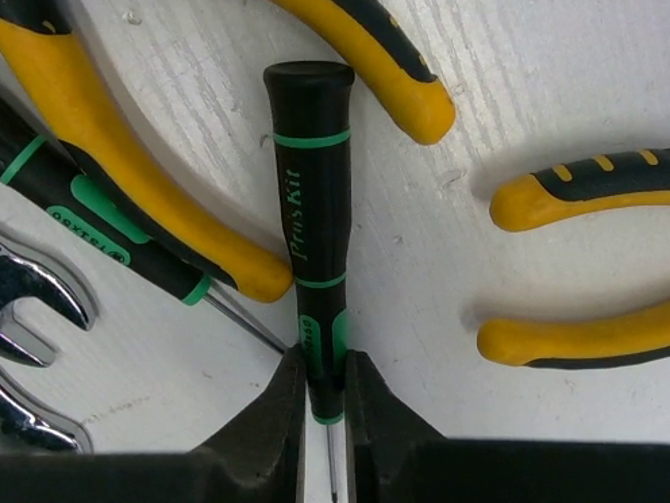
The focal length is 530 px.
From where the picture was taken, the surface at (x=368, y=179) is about 12.6 centimeters away.
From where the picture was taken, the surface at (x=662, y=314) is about 13.8 centimeters away.
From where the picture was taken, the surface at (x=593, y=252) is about 13.7 centimeters away.
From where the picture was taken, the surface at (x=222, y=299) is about 14.1 centimeters away.
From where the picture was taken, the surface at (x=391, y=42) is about 10.1 centimeters away.
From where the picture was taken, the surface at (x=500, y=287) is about 14.1 centimeters away.
